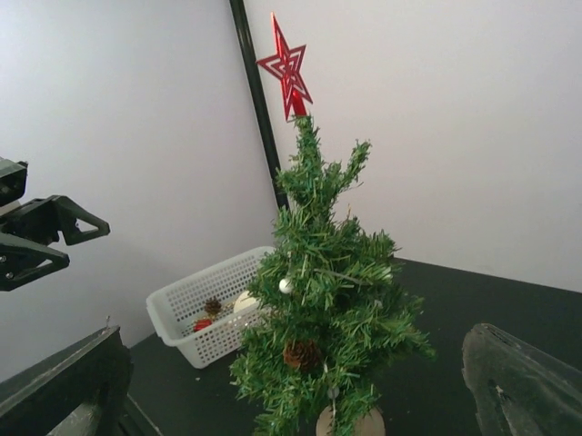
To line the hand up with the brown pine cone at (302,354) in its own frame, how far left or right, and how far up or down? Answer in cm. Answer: It's 0.9 centimetres to the right and 21.3 centimetres down in the gripper's frame.
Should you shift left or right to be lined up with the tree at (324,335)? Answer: Confirmed: right.
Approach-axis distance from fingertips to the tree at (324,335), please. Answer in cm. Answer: Approximately 22.1 centimetres.
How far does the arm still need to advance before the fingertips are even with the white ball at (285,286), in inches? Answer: The white ball at (285,286): 8.5 inches.
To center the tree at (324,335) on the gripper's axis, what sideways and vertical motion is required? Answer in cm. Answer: To center the tree at (324,335) on the tool axis, the gripper moves 3.3 centimetres to the right and 21.0 centimetres down.
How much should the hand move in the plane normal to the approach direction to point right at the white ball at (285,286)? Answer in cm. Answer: In the gripper's frame, pointing the fingers straight at the white ball at (285,286) calls for a shift of 0.8 centimetres to the left and 14.2 centimetres down.
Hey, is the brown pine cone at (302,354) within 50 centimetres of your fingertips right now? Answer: Yes
